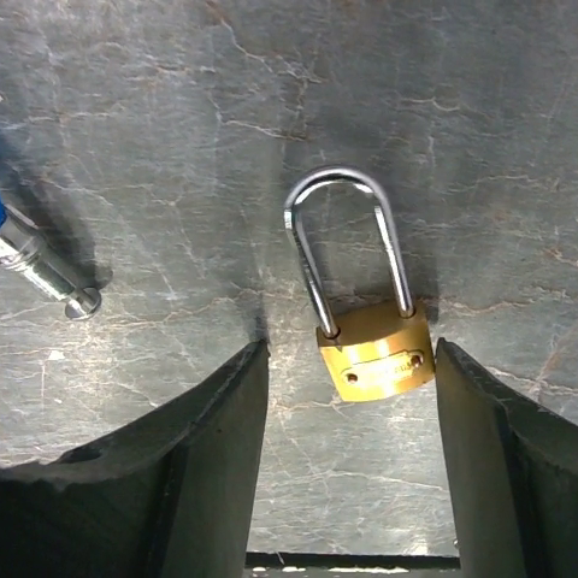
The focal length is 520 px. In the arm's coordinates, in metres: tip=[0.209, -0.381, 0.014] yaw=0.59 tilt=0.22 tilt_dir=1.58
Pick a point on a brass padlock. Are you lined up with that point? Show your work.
Brass padlock: at (377, 340)
Where the gripper would land: (351, 355)
Gap right in the picture ≈ 0.006 m
Gap up in the picture ≈ 0.011 m
Picture right, in the arm's axes = (cos(yaw), sin(yaw)) = (cos(0.59), sin(0.59)) = (0.831, 0.556)
Picture up, in the arm's axes = (-sin(yaw), cos(yaw)) = (-0.556, 0.831)
Move = gap right × picture right + gap up × picture up = 0.006 × (0.831, 0.556) + 0.011 × (-0.556, 0.831) = (-0.001, 0.012) m
New position = tip + move = (0.209, -0.381) + (-0.001, 0.012) = (0.208, -0.369) m
Distance to move = √((-0.001)² + 0.012²) = 0.012 m
Lined up (within 0.02 m)? 0.012 < 0.02, so yes
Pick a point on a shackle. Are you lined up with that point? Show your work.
Shackle: at (326, 175)
Where the gripper would land: (351, 355)
Gap right in the picture ≈ -0.004 m
Gap up in the picture ≈ 0.055 m
Picture right, in the arm's axes = (cos(yaw), sin(yaw)) = (cos(0.59), sin(0.59)) = (0.831, 0.556)
Picture up, in the arm's axes = (-sin(yaw), cos(yaw)) = (-0.556, 0.831)
Move = gap right × picture right + gap up × picture up = -0.004 × (0.831, 0.556) + 0.055 × (-0.556, 0.831) = (-0.034, 0.043) m
New position = tip + move = (0.209, -0.381) + (-0.034, 0.043) = (0.175, -0.338) m
Distance to move = √((-0.034)² + 0.043²) = 0.055 m
Lined up (within 0.02 m)? 0.055 ≥ 0.02, so no
